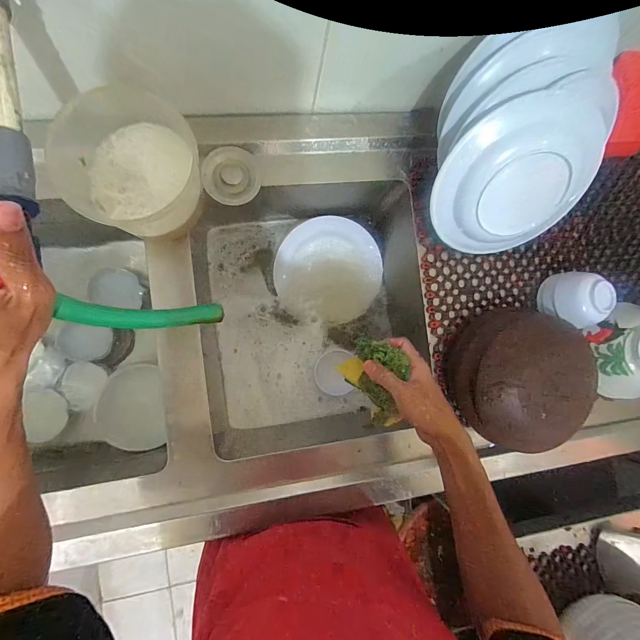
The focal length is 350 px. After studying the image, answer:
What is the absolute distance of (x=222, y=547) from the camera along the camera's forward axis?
480 millimetres

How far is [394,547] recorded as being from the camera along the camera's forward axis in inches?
18.58

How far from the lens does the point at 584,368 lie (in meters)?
0.480

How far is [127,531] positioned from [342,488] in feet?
0.989

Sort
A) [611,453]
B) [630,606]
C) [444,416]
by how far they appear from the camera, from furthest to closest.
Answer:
[611,453] > [630,606] > [444,416]

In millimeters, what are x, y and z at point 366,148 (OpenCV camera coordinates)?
(74, -273, 550)

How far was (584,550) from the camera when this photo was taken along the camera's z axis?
0.568 metres

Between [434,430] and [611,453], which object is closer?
[434,430]

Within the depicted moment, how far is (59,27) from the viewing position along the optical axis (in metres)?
0.345

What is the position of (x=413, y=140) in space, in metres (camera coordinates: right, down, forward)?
(0.149, -0.286, 0.549)

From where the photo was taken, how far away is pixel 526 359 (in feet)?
1.536

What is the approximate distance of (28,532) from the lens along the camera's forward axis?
0.910ft

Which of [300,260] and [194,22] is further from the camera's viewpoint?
[300,260]

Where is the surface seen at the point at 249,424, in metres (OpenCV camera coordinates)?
(-0.139, 0.205, 0.676)

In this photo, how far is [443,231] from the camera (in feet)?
1.700

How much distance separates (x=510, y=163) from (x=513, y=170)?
1.0 centimetres

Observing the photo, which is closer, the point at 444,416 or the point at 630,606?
the point at 444,416

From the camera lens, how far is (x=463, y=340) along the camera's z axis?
53.7 centimetres

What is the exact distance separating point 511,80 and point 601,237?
14.43 inches

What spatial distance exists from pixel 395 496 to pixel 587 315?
1.326 feet

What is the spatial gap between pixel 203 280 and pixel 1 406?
1.508 feet

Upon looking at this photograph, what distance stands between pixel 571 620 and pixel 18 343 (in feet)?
2.491

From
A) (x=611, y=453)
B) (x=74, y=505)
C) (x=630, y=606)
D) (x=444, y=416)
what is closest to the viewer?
(x=444, y=416)
